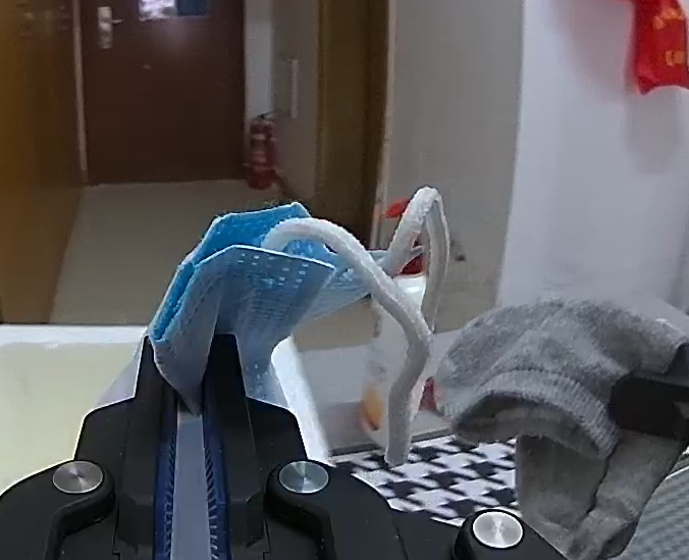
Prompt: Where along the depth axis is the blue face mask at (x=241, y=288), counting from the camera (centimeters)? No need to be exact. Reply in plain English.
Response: The depth of the blue face mask at (x=241, y=288) is 10 centimeters.

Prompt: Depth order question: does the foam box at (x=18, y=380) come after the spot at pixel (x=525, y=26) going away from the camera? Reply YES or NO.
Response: NO

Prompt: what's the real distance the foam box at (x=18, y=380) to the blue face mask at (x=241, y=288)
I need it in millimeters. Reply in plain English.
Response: The distance of the foam box at (x=18, y=380) from the blue face mask at (x=241, y=288) is about 269 millimeters.

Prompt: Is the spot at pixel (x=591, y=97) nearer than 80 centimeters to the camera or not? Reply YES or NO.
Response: NO

